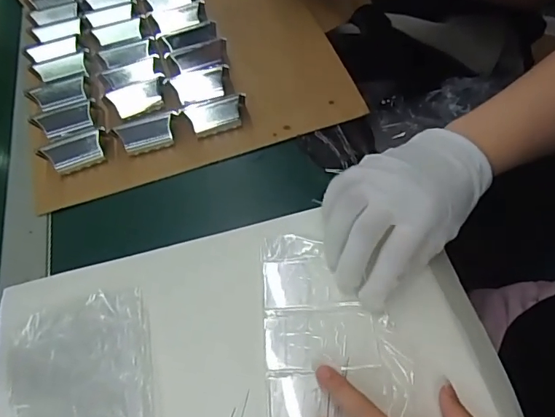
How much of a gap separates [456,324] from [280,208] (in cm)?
17.0

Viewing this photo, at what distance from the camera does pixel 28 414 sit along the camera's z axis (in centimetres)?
31.9

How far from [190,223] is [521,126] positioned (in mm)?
286

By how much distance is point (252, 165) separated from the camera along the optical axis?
17.55 inches

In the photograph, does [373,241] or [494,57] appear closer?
[373,241]

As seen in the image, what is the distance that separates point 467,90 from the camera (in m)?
0.668

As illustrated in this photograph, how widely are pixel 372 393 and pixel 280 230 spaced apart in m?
0.146

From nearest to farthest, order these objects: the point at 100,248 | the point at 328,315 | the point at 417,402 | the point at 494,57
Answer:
1. the point at 417,402
2. the point at 328,315
3. the point at 100,248
4. the point at 494,57

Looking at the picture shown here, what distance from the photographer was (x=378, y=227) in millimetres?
331

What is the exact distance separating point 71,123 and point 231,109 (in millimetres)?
164

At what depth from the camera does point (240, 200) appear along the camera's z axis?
0.422 m

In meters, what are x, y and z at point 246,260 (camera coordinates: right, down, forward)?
(-0.025, 0.043, 0.383)

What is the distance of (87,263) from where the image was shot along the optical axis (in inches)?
15.91

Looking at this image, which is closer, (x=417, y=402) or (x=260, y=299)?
(x=417, y=402)

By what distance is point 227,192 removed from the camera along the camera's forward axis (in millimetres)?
429

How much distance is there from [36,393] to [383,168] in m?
0.294

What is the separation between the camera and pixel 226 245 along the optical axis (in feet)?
1.293

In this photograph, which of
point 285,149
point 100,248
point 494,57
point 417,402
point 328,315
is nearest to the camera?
point 417,402

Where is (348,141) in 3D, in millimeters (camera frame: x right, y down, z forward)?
(68, -64, 451)

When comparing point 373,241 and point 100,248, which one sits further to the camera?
point 100,248

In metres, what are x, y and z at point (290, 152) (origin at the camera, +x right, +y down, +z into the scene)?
(0.012, -0.054, 0.449)

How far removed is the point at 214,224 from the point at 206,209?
0.058 feet

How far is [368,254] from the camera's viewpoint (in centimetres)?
33.6
